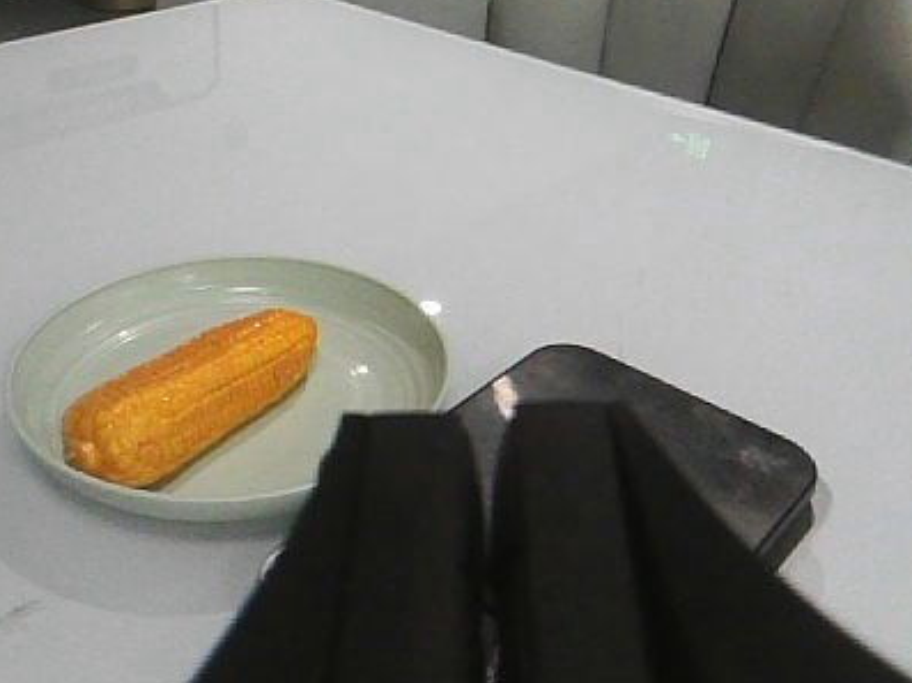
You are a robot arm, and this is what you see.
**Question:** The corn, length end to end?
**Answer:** Approx. 12.3 centimeters.

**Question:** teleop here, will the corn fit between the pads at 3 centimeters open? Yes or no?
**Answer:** No.

